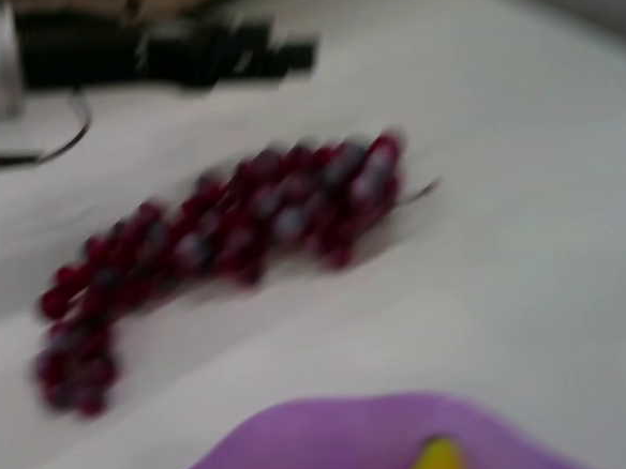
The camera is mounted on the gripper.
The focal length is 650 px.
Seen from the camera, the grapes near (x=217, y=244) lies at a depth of 407 mm.
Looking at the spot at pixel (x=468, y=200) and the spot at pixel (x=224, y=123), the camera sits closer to the spot at pixel (x=468, y=200).
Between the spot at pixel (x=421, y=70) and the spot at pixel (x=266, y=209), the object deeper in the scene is the spot at pixel (x=421, y=70).
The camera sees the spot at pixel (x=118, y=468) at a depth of 330 mm.
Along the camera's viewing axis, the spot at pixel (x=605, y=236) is 424 mm out.
